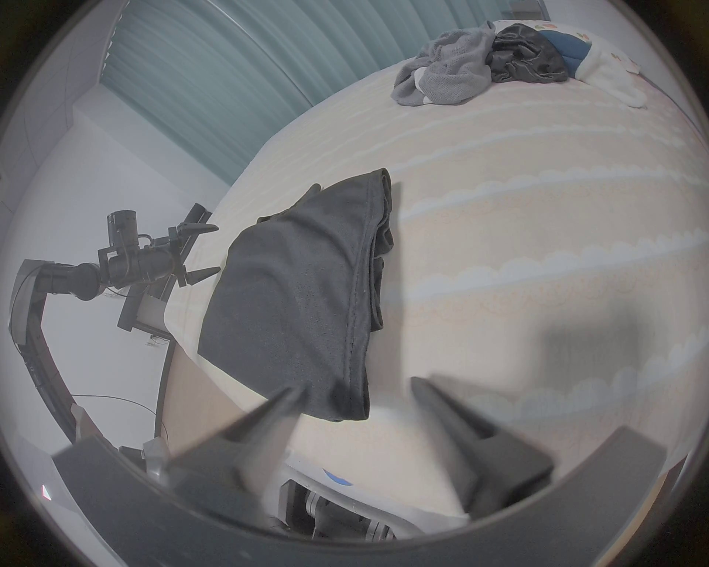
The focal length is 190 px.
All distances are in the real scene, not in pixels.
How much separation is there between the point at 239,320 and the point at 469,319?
0.809 feet

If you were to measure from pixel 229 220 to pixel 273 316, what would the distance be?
20.59 inches

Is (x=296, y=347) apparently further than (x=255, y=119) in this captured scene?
No

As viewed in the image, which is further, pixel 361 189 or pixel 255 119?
pixel 255 119

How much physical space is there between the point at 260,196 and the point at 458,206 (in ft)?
1.571

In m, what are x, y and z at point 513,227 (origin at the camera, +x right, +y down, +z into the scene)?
(0.109, -0.039, 0.105)

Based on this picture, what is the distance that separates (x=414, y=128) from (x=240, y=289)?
33.5 centimetres

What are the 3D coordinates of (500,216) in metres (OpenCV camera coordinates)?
(0.106, -0.049, 0.113)

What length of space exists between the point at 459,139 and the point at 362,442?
290 mm

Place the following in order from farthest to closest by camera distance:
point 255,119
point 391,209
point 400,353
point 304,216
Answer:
point 255,119, point 304,216, point 391,209, point 400,353

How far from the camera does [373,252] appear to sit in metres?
0.154

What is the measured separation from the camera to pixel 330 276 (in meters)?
0.169

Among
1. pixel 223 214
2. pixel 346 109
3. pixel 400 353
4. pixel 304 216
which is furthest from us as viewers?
pixel 223 214

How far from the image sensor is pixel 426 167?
0.172 meters

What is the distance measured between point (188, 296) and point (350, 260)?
592 mm

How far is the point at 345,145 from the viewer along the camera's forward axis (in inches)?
11.74

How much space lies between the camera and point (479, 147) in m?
0.146

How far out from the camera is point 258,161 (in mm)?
810

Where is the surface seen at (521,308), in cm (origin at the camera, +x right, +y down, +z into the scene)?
(9.4, 1.3, 8.7)

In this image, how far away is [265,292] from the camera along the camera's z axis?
0.211m

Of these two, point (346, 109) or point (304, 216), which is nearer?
point (304, 216)

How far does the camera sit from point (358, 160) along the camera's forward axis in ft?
0.809

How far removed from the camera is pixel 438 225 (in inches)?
5.46
